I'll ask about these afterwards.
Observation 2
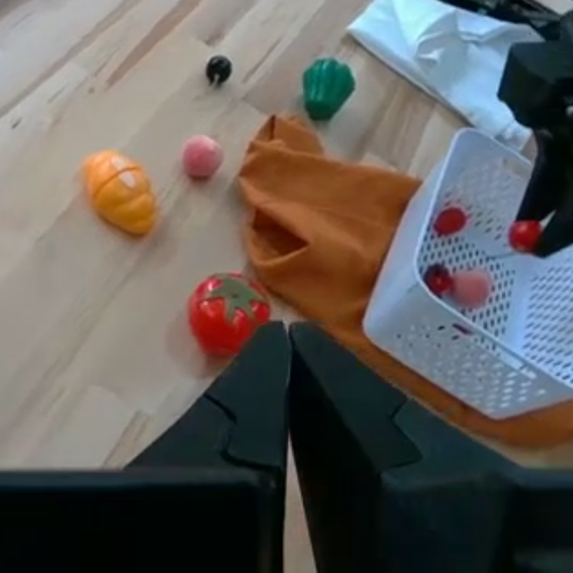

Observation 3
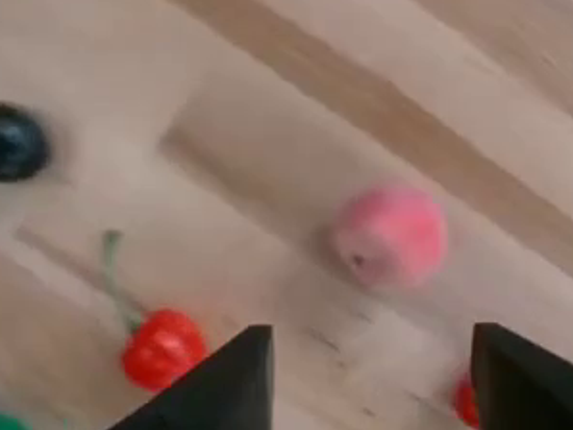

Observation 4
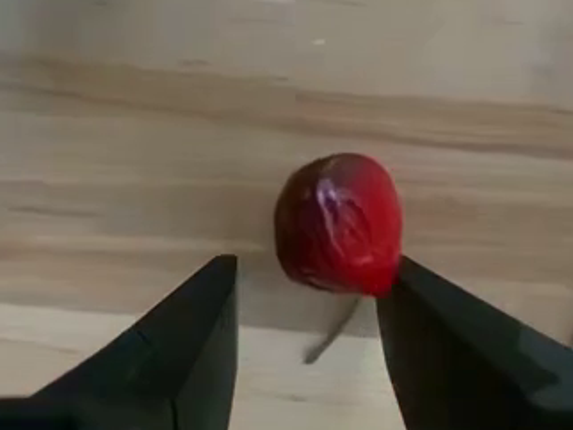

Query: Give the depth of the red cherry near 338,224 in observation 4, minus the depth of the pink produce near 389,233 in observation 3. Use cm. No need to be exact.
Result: -11
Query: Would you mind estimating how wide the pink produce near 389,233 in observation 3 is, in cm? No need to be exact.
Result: 4
